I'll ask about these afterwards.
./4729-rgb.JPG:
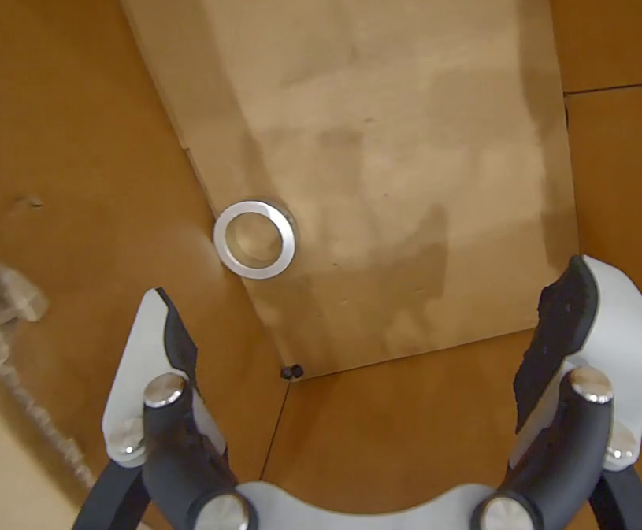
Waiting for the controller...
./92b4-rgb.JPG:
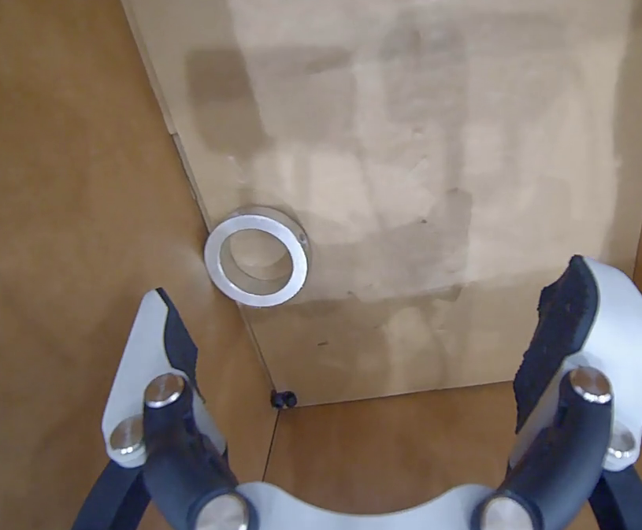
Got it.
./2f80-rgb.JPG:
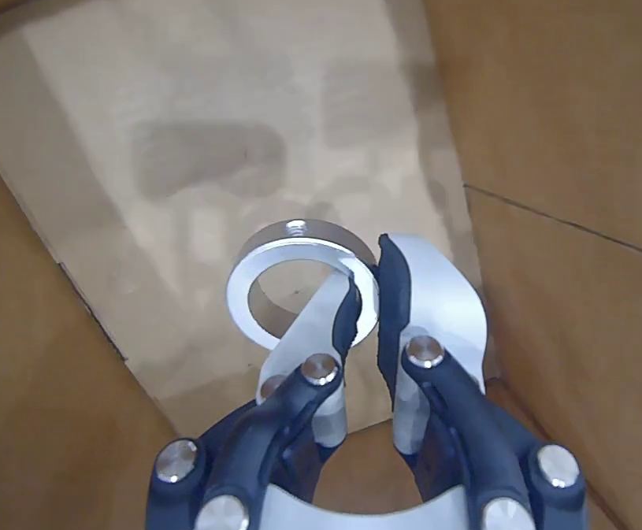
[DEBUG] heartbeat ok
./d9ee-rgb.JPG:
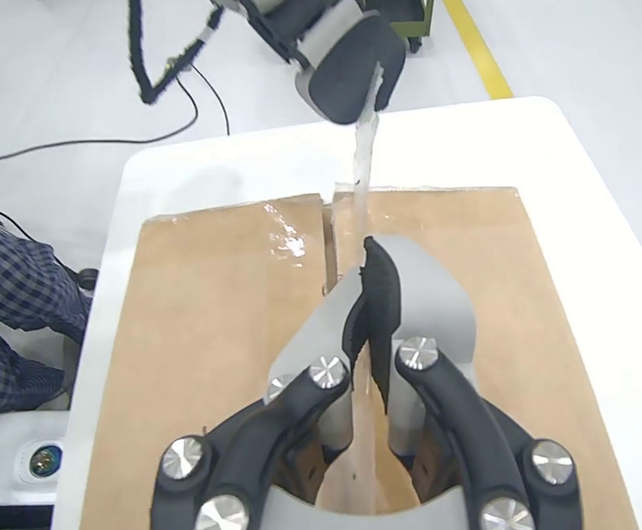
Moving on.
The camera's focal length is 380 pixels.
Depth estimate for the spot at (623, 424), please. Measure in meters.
0.282
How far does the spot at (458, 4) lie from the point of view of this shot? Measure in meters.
1.654
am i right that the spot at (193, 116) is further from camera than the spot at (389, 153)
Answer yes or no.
yes
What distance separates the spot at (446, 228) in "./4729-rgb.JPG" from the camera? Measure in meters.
0.226
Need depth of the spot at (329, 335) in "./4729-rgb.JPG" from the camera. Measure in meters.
0.267
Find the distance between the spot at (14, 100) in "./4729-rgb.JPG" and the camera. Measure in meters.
0.136
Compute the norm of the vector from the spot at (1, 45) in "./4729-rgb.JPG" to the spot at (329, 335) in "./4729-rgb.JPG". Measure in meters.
0.214
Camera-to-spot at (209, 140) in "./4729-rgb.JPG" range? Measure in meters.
0.230
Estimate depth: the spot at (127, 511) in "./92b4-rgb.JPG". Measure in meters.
0.080
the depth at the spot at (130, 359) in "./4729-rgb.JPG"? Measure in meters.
0.102
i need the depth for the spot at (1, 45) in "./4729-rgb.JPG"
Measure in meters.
0.136
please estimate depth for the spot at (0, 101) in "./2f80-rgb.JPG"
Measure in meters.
0.181
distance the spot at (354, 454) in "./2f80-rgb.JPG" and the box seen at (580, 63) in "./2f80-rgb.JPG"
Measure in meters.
0.249
